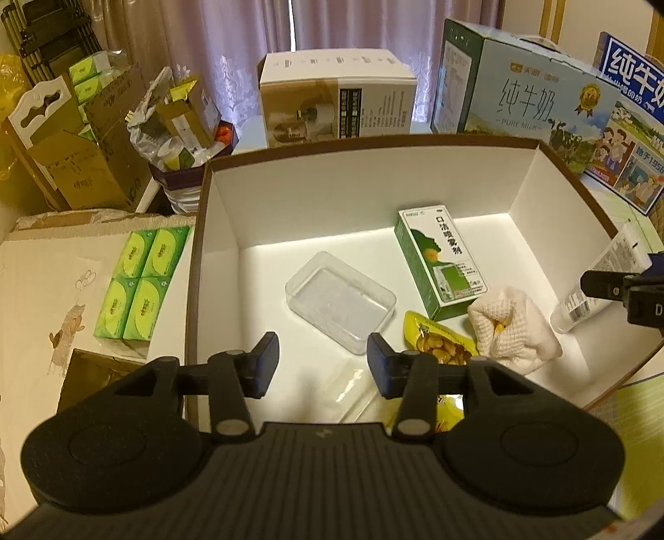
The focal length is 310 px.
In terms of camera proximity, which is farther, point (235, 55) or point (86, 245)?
point (235, 55)

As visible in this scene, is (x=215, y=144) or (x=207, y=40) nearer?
(x=215, y=144)

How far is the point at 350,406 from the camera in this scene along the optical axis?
0.231m

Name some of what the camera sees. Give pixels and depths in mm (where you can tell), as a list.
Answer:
- yellow snack packet (440, 343): 241 mm
- clear plastic tray (338, 301)
- white appliance box (336, 104): 323 mm
- clear blister pack (347, 393)
- white open box (353, 195): 292 mm
- green carton (440, 266): 270 mm

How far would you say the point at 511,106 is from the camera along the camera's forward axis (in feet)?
1.009

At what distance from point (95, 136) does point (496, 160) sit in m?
0.918

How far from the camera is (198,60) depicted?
1099mm

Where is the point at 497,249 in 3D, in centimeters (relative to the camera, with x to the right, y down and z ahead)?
(20.0, -1.7, 31.8)

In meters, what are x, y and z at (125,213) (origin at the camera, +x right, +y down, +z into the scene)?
(-0.600, -0.153, 0.786)

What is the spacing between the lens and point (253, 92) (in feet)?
4.068

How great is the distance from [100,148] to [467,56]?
0.887 m

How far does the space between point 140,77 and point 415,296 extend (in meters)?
1.162

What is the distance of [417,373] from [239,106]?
149.6 cm

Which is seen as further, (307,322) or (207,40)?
(207,40)

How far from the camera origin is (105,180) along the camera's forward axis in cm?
74.1

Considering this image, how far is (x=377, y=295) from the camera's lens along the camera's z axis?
0.948 ft

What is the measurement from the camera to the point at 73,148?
2.040 ft

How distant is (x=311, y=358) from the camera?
0.257 metres
